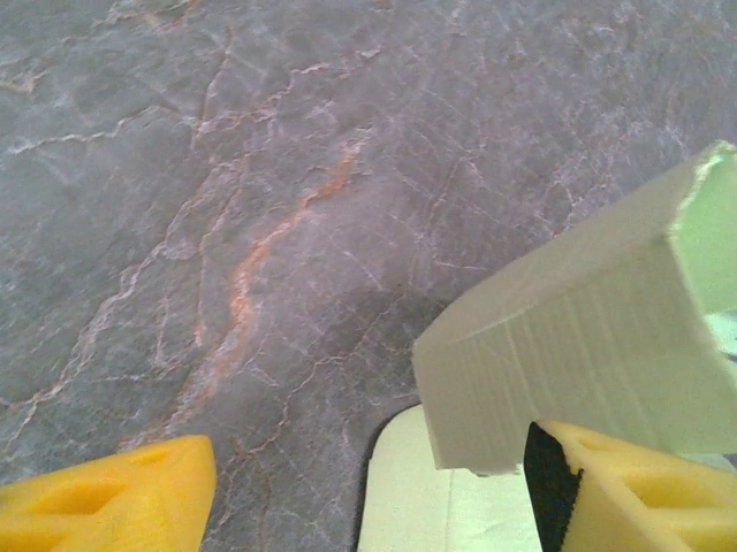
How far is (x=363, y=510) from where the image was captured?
165 millimetres

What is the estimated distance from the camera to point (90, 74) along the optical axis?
0.153 meters

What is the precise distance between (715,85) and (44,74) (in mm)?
412

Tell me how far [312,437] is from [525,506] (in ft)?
0.336

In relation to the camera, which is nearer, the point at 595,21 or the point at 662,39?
the point at 595,21

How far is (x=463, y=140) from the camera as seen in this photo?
0.217m

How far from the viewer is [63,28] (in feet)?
0.498

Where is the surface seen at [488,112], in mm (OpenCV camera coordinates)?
(64, -83, 228)

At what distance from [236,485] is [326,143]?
0.132 meters

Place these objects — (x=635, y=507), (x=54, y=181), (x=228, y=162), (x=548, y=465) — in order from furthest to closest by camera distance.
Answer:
(x=228, y=162), (x=54, y=181), (x=548, y=465), (x=635, y=507)

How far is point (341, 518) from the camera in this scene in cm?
16.1

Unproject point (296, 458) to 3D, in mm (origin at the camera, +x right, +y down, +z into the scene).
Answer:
(-23, 64, 159)

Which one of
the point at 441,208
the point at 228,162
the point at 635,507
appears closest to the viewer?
the point at 635,507

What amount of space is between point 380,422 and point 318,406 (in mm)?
26

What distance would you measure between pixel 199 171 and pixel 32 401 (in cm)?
8.9

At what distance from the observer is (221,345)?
155mm

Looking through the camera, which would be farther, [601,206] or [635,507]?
[601,206]

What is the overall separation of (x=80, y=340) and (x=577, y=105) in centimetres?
27.0

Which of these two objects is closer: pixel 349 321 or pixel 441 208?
pixel 349 321

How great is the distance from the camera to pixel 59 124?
0.146 metres

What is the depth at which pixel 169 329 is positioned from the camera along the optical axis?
0.149 metres

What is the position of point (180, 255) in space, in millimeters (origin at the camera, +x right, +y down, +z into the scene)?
(-63, -7, 155)

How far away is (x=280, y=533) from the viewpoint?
0.152 m
